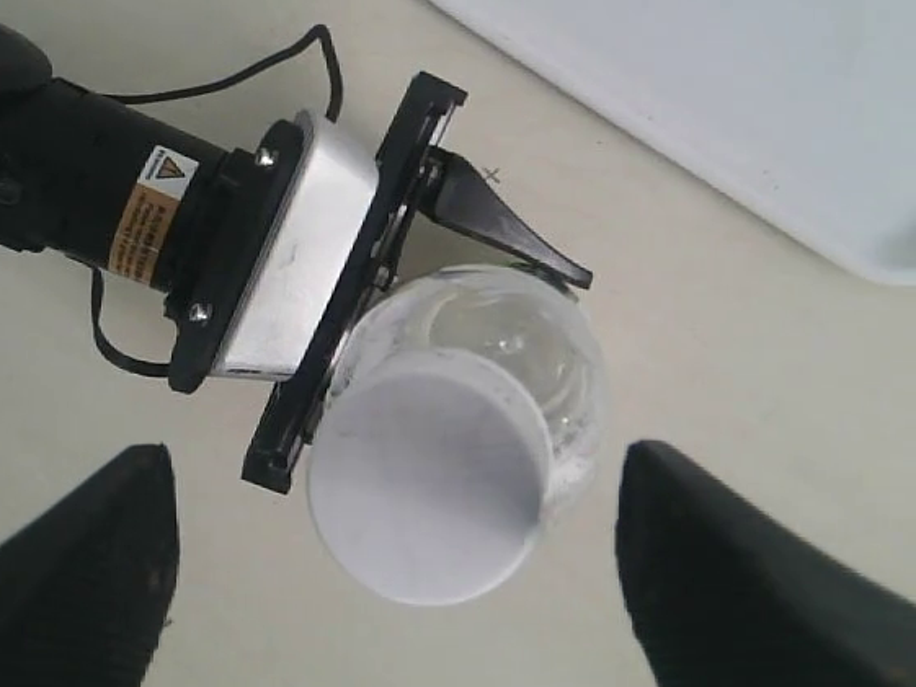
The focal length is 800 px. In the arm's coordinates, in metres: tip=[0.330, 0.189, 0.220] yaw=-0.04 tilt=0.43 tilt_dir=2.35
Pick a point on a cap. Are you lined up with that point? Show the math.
Cap: pixel (430, 487)
Going straight down, the gripper lands at: (415, 490)
Error right in the picture ≈ 0.002 m
Error up in the picture ≈ 0.000 m
Picture right, in the arm's axes = (cos(yaw), sin(yaw)) = (cos(-0.04), sin(-0.04)) = (0.999, -0.040)
Picture up, in the arm's axes = (-sin(yaw), cos(yaw)) = (0.040, 0.999)
Move = error right × picture right + error up × picture up = 0.002 × (0.999, -0.040) + 0.000 × (0.040, 0.999) = (0.002, 0.000) m
Goal = tip + move = (0.330, 0.189) + (0.002, 0.000) = (0.332, 0.189) m
Distance to move = √(0.002² + 0.000²) = 0.002 m
Lined up (within 0.02 m)? 0.002 < 0.02, so yes
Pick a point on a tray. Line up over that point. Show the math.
Tray: pixel (720, 66)
Going straight down, the gripper lands at: (415, 490)
Error right in the picture ≈ 0.058 m
Error up in the picture ≈ 0.110 m
Picture right, in the arm's axes = (cos(yaw), sin(yaw)) = (cos(-0.04), sin(-0.04)) = (0.999, -0.040)
Picture up, in the arm's axes = (-sin(yaw), cos(yaw)) = (0.040, 0.999)
Move = error right × picture right + error up × picture up = 0.058 × (0.999, -0.040) + 0.110 × (0.040, 0.999) = (0.062, 0.108) m
Goal = tip + move = (0.330, 0.189) + (0.062, 0.108) = (0.392, 0.297) m
Distance to move = √(0.062² + 0.108²) = 0.125 m
Lined up before moving (within 0.02 m)? 0.125 ≥ 0.02, so no
